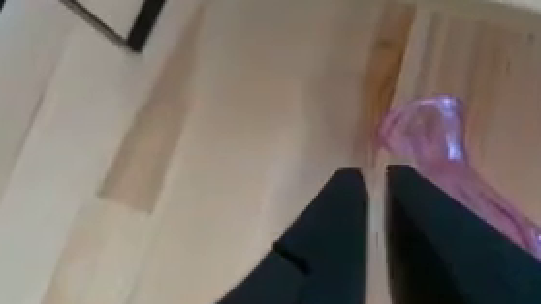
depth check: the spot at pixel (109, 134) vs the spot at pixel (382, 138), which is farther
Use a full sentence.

Given the spot at pixel (109, 134) and the spot at pixel (382, 138), the farther one from the lens is the spot at pixel (109, 134).

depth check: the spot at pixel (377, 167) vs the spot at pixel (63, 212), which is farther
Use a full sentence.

Given the spot at pixel (377, 167) and the spot at pixel (63, 212), the farther one from the lens is the spot at pixel (63, 212).

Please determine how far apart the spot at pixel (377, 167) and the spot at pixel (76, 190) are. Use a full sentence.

The spot at pixel (76, 190) lies at a distance from the spot at pixel (377, 167) of about 0.145 meters.

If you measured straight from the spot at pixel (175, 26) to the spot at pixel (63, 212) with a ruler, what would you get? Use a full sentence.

distance from the spot at pixel (175, 26) to the spot at pixel (63, 212) is roughly 0.105 meters

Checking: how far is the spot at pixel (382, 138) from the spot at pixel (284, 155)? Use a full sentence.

The spot at pixel (284, 155) lies at a distance from the spot at pixel (382, 138) of about 0.045 meters.

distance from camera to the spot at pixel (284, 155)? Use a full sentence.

From where the picture was taken, the spot at pixel (284, 155) is about 0.283 meters away.

